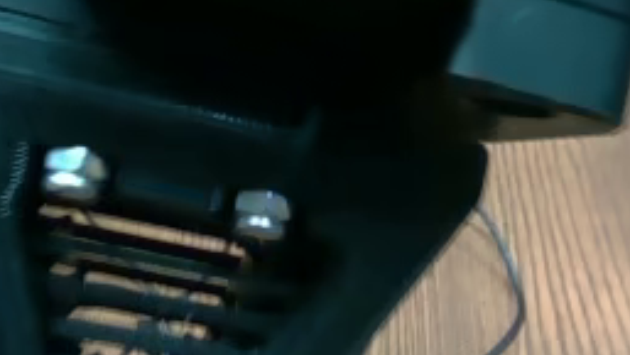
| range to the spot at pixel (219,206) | 88 millimeters. |
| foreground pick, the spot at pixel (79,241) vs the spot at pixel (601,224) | The spot at pixel (79,241). |
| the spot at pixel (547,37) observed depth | 69 millimeters. |
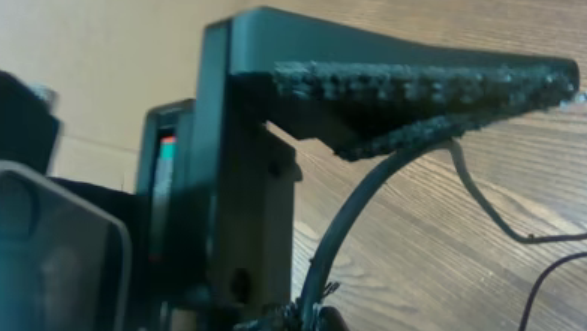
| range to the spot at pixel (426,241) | 557 millimeters. |
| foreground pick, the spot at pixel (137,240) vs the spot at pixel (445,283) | The spot at pixel (137,240). |
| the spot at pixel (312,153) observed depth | 742 millimeters. |
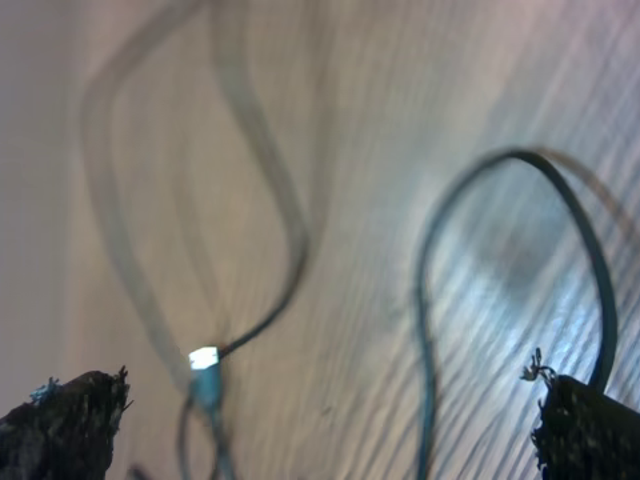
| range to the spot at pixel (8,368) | 478 millimeters. |
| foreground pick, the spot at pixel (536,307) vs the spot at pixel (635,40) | The spot at pixel (635,40). |
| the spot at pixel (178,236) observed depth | 333 millimeters. |
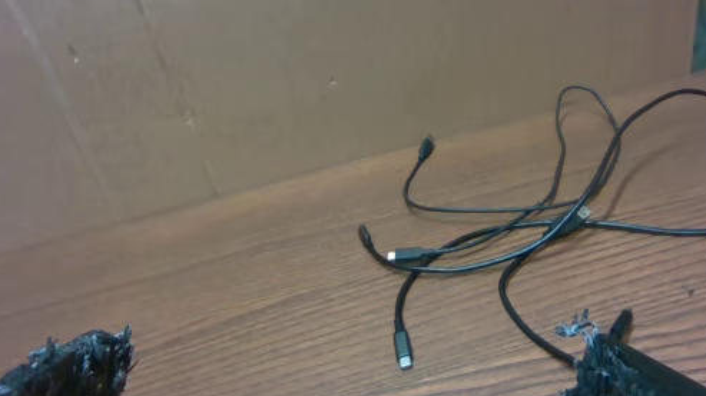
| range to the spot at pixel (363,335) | 352 millimeters. |
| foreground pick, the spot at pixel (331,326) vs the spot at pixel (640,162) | The spot at pixel (331,326). |
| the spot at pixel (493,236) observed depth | 410 millimeters. |
